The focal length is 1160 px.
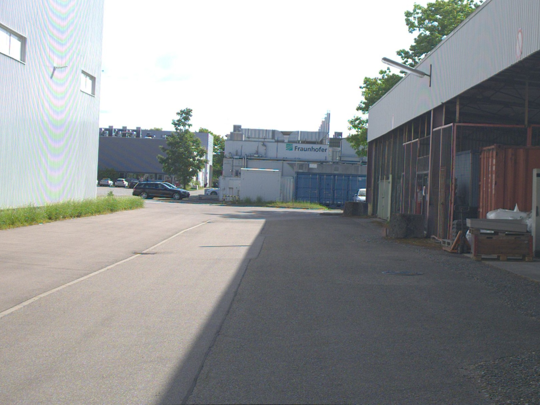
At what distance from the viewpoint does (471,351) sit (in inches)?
431

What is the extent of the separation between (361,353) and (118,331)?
2.77 metres

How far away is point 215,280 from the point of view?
1806 centimetres

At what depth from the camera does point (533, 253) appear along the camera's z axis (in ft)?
79.1

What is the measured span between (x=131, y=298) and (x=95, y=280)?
3156mm

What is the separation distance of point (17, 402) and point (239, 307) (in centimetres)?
646

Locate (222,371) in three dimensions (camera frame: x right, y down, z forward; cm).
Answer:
(-39, 138, 952)

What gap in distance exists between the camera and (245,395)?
27.7 ft

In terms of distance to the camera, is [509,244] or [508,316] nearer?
[508,316]

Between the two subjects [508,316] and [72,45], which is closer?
[508,316]

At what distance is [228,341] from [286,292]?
16.9 feet

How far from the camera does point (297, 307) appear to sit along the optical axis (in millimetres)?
14549

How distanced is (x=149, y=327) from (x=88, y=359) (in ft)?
7.32

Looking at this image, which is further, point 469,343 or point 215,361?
point 469,343

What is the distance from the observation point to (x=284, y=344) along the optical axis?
439 inches

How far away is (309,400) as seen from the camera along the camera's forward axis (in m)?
8.33

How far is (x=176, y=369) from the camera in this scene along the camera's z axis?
31.4 ft

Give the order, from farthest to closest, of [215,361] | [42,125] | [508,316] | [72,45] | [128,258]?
[72,45]
[42,125]
[128,258]
[508,316]
[215,361]

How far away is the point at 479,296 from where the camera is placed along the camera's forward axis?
1665cm

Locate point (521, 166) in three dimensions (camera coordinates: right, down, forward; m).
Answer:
(6.12, -0.86, 28.19)

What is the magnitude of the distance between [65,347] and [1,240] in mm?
16039

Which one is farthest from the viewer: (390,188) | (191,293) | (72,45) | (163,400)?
(390,188)

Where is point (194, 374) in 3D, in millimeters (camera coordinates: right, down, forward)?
(-599, 1366, 9234)
